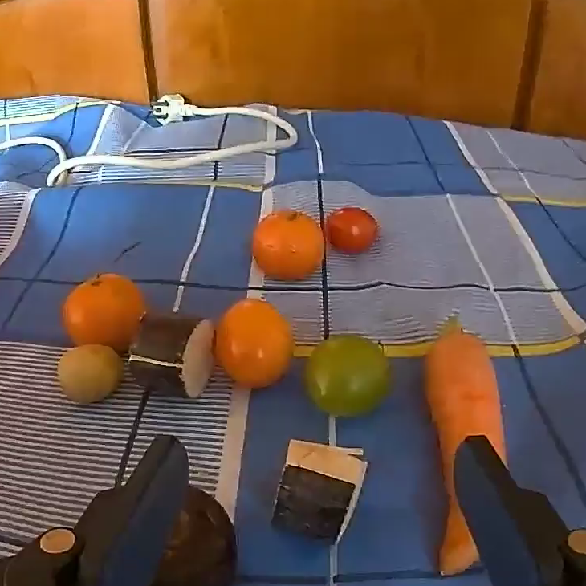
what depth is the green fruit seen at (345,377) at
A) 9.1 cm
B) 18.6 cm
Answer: B
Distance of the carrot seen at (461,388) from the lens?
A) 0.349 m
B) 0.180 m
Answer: B
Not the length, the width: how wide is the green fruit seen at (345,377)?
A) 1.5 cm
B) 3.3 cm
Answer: B
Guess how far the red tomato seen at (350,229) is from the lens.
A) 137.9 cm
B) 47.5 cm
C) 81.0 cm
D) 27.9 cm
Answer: D
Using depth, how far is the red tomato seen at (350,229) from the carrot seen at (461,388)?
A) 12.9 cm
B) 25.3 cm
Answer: A
